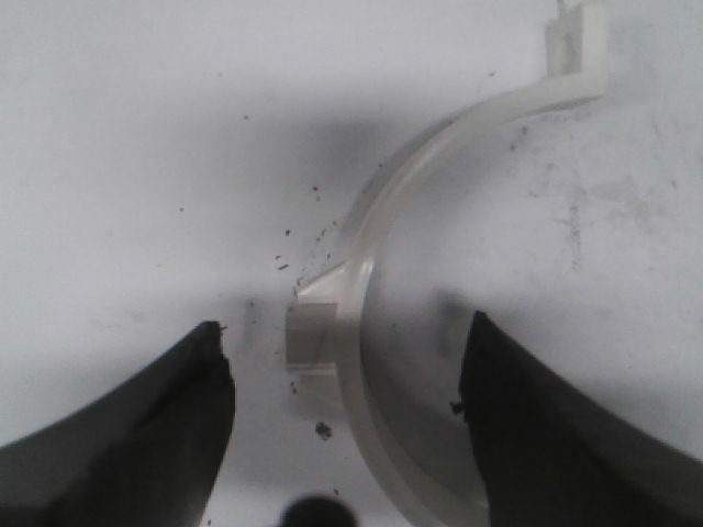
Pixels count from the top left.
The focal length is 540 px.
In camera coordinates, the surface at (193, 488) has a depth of 3.8 in.
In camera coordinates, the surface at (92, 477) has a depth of 2.5 in.
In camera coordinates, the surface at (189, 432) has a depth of 3.7 in.
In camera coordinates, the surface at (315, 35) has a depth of 5.3 in.
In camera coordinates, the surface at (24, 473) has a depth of 2.5 in.
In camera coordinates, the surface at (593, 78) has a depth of 5.3 in.
